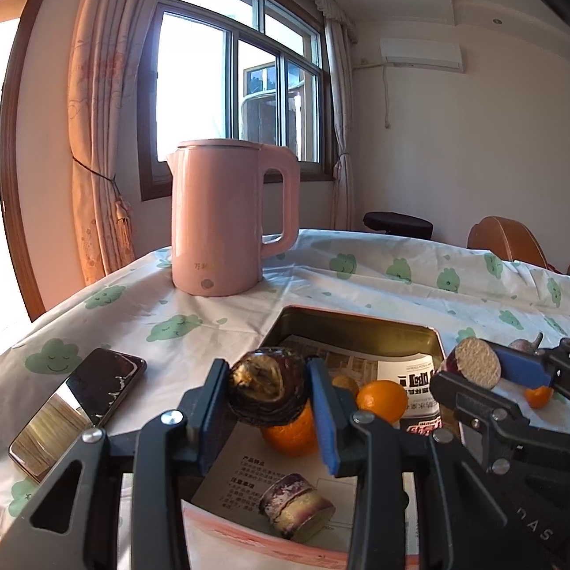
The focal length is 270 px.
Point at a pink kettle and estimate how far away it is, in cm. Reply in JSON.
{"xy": [226, 225], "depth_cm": 34.4}
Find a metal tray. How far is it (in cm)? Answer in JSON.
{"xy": [356, 324], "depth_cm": 24.0}
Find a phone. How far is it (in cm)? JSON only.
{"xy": [81, 406], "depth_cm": 17.5}
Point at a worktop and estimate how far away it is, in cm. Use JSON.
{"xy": [385, 283], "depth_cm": 38.2}
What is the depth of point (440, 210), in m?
1.991
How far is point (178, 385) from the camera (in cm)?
21.8
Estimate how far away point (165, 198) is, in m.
1.029
